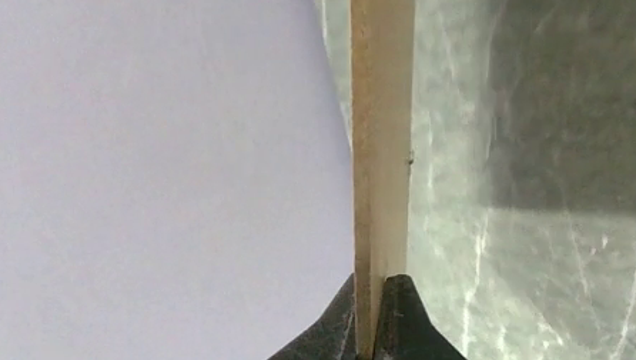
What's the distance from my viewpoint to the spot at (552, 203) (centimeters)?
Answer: It's about 37.5 cm away.
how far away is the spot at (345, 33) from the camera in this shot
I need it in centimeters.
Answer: It's about 54.7 cm away.
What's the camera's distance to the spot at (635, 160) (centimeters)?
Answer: 30.4 cm.
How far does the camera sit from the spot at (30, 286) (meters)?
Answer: Its depth is about 0.543 m.
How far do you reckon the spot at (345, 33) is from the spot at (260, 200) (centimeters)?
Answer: It comes to 18.0 cm.
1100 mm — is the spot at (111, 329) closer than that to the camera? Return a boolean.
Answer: True
